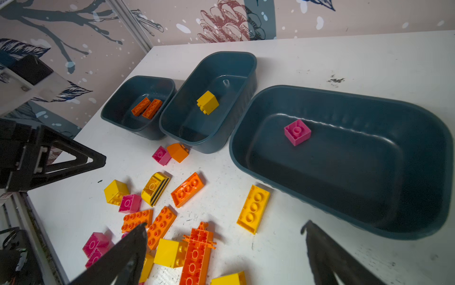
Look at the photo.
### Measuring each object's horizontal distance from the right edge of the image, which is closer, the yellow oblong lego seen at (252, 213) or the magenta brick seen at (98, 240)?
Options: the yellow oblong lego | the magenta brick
the yellow oblong lego

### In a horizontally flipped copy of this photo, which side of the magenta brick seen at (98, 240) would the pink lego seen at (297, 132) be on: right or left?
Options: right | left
left

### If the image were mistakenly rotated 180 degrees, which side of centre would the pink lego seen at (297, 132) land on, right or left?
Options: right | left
left

